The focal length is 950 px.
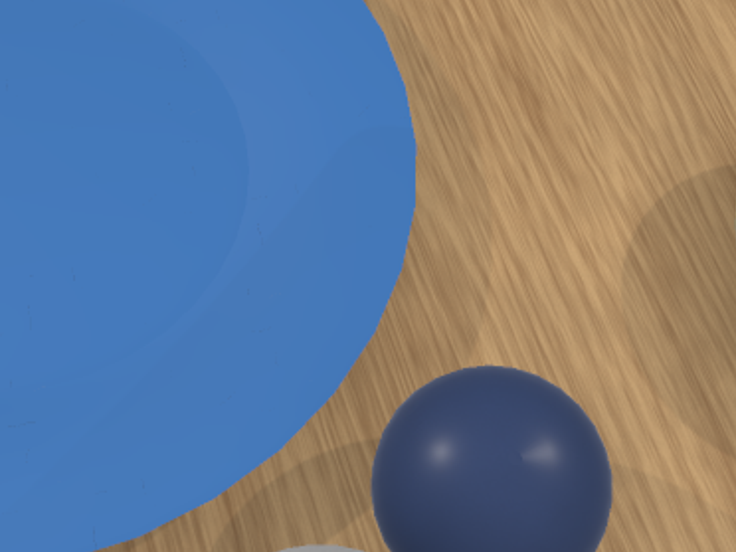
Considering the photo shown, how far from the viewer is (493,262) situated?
33.0 centimetres

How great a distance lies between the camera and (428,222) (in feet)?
1.097

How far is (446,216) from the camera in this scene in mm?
336

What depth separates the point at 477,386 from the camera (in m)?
0.250

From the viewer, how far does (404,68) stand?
0.360 m

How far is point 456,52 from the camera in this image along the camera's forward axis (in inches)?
14.34

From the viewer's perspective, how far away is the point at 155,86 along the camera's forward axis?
344mm

